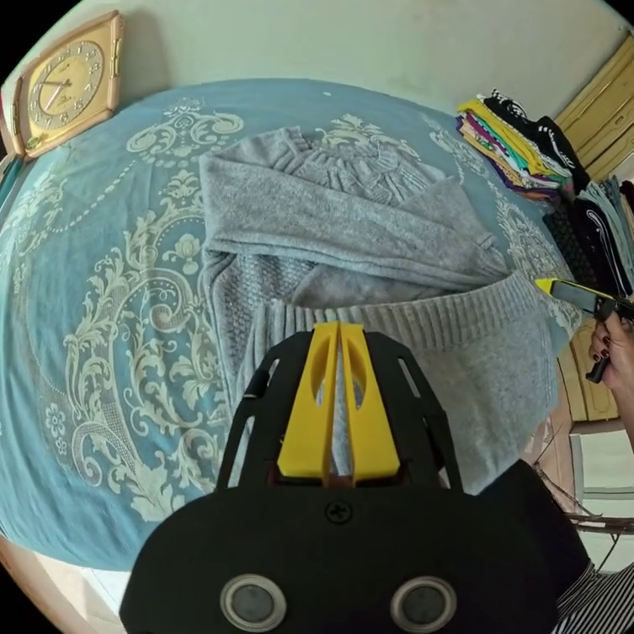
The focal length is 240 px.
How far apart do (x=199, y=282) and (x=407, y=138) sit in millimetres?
542

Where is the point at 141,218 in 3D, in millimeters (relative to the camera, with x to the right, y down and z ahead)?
(-220, -123, 234)

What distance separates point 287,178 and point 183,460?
1.049 feet

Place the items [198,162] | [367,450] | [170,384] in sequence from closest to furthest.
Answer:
[367,450] < [170,384] < [198,162]

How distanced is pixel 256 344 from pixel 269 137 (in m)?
0.32

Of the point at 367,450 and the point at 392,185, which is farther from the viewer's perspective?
the point at 392,185

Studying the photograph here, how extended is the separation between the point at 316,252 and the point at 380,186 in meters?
0.19

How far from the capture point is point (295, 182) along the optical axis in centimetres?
27.2

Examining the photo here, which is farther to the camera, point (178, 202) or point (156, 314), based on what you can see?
point (178, 202)

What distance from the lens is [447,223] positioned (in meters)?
0.30

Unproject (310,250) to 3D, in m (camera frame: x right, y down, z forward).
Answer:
(-0.007, -0.065, 0.225)

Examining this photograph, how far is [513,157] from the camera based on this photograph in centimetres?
43.2

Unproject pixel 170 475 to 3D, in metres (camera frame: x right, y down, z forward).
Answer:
(-0.127, 0.128, 0.149)

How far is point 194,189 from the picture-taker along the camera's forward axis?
10.35 inches

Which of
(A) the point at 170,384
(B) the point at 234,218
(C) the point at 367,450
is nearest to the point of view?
(C) the point at 367,450

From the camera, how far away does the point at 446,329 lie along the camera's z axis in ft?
0.76

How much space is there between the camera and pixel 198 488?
0.15 metres

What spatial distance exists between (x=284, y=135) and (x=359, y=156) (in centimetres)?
13.1

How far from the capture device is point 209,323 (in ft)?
0.68

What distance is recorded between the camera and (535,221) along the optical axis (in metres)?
0.47

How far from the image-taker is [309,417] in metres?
0.07

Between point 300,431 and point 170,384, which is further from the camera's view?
point 170,384

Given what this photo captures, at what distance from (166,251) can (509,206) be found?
71.7cm
